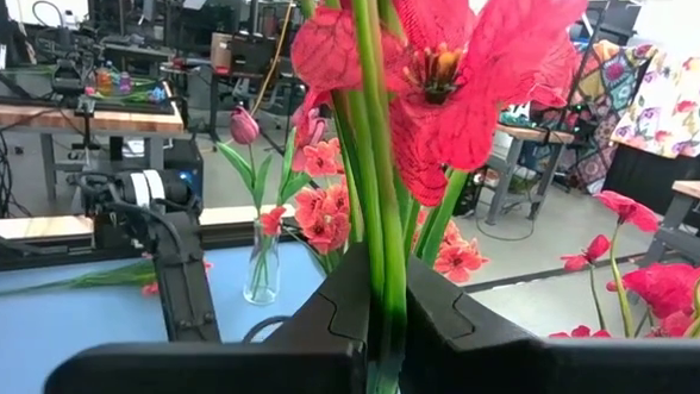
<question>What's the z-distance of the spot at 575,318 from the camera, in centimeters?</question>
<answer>226.9</answer>
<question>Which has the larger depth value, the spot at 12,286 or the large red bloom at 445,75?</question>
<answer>spot at 12,286</answer>
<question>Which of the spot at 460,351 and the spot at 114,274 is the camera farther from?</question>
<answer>spot at 114,274</answer>
